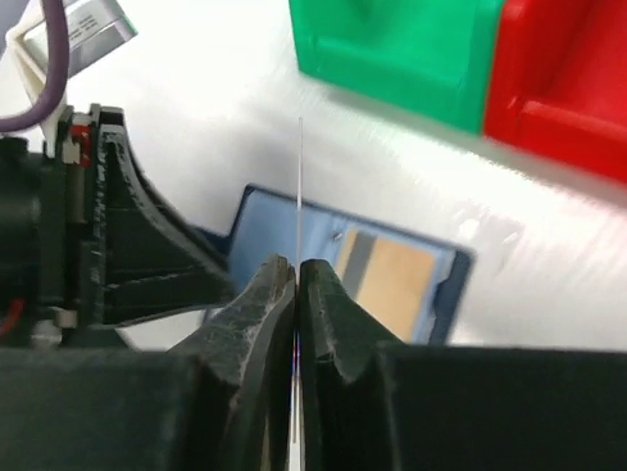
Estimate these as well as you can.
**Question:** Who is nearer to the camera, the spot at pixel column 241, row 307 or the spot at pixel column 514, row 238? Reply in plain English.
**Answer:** Of the spot at pixel column 514, row 238 and the spot at pixel column 241, row 307, the one nearer the lens is the spot at pixel column 241, row 307.

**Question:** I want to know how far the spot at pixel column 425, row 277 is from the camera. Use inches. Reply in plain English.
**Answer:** The spot at pixel column 425, row 277 appears at a camera distance of 10.5 in.

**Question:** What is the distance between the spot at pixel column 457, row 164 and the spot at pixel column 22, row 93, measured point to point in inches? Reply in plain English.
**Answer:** A straight line from the spot at pixel column 457, row 164 to the spot at pixel column 22, row 93 would be 18.3 in long.

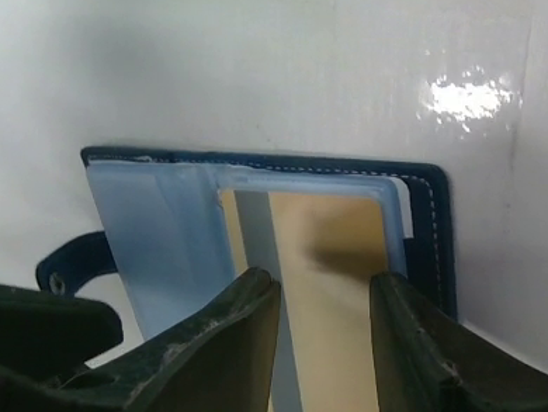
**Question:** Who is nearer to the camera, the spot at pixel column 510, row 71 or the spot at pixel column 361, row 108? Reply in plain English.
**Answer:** Of the spot at pixel column 361, row 108 and the spot at pixel column 510, row 71, the one nearer the lens is the spot at pixel column 510, row 71.

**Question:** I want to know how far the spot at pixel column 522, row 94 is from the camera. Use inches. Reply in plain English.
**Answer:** The spot at pixel column 522, row 94 appears at a camera distance of 4.3 in.

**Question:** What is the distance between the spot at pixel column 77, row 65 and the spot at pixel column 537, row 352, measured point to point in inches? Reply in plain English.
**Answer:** A straight line from the spot at pixel column 77, row 65 to the spot at pixel column 537, row 352 would be 7.4 in long.

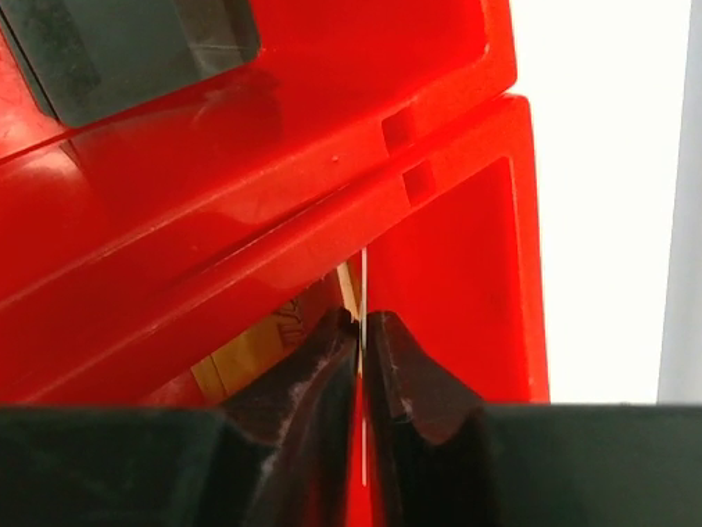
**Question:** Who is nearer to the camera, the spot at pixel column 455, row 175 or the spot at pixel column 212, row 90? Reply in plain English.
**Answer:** Of the spot at pixel column 212, row 90 and the spot at pixel column 455, row 175, the one nearer the lens is the spot at pixel column 455, row 175.

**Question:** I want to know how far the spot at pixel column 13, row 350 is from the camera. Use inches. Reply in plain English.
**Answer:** The spot at pixel column 13, row 350 appears at a camera distance of 2.6 in.

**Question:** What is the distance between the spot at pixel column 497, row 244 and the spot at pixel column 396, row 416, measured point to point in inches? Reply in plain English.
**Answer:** A straight line from the spot at pixel column 497, row 244 to the spot at pixel column 396, row 416 would be 2.5 in long.

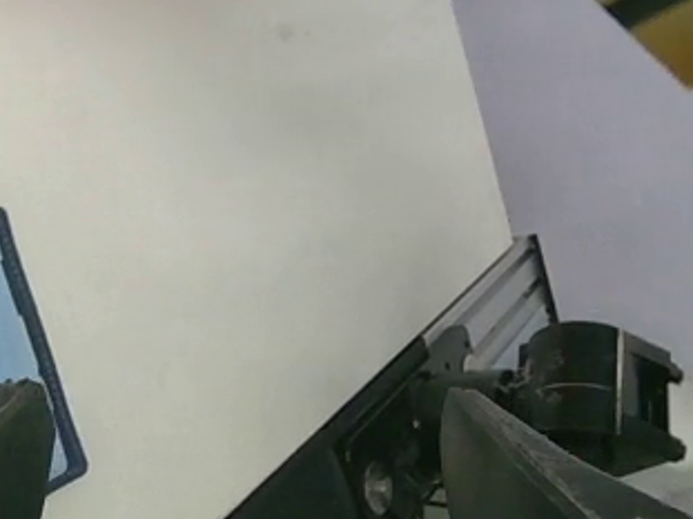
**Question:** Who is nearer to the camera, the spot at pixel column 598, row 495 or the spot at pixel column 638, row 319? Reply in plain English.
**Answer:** Of the spot at pixel column 638, row 319 and the spot at pixel column 598, row 495, the one nearer the lens is the spot at pixel column 598, row 495.

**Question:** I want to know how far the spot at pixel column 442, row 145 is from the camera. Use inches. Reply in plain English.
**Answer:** The spot at pixel column 442, row 145 appears at a camera distance of 26.4 in.

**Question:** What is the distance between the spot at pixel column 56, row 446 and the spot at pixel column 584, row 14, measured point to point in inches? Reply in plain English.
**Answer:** A straight line from the spot at pixel column 56, row 446 to the spot at pixel column 584, row 14 would be 22.8 in long.

